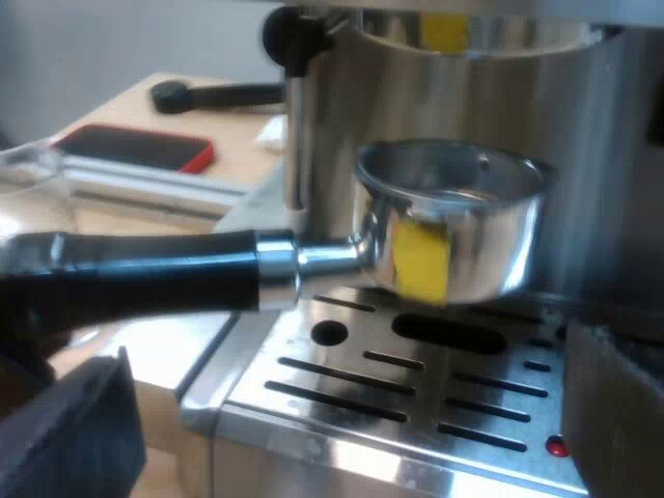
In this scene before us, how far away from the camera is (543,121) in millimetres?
281

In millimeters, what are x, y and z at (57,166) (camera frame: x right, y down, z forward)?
(-153, -51, 345)

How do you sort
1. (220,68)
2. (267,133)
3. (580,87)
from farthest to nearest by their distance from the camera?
(220,68) > (267,133) > (580,87)

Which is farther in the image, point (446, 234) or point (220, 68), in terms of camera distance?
point (220, 68)

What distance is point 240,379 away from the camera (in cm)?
28.6

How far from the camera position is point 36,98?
42.37 inches

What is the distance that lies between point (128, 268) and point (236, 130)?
0.462 m

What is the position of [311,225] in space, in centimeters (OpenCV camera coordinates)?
(-1.6, -1.9, 34.5)

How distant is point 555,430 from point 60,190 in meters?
0.270

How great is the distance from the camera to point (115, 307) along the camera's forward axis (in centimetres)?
19.0

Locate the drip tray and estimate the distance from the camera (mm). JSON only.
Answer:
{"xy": [415, 389], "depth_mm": 278}

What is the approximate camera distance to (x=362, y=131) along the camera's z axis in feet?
1.018

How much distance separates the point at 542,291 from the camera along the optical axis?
0.324m

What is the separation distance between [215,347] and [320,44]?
154 millimetres

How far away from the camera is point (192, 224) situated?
0.491 meters

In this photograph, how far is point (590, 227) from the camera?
29.8 centimetres

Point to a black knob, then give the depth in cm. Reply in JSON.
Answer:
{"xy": [294, 37], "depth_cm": 28.2}

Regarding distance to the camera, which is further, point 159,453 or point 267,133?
point 267,133

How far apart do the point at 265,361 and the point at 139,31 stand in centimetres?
79.4
